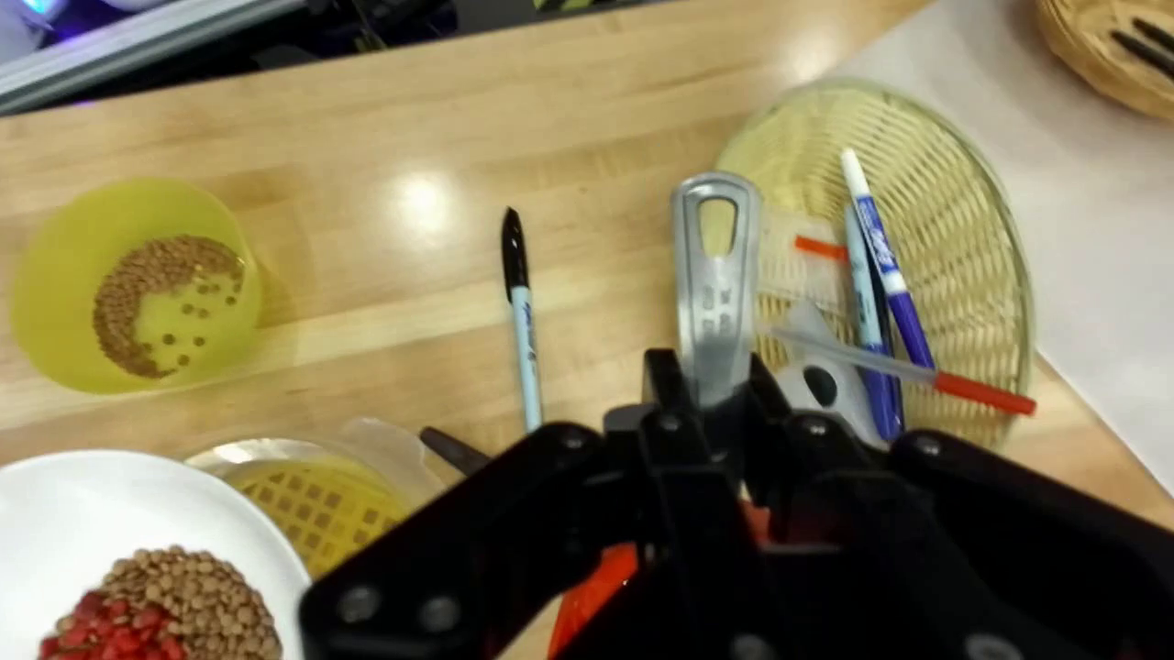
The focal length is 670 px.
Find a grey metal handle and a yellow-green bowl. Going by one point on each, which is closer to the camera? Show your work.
Grey metal handle: at (717, 293), depth ~ 14.9 cm
Yellow-green bowl: at (206, 315), depth ~ 37.9 cm
Depths: 14.9 < 37.9
Answer: grey metal handle
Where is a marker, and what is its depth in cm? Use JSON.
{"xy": [522, 322], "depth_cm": 37.5}
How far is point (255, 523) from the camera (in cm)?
22.8
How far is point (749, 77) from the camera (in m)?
0.44
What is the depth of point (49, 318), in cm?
35.5
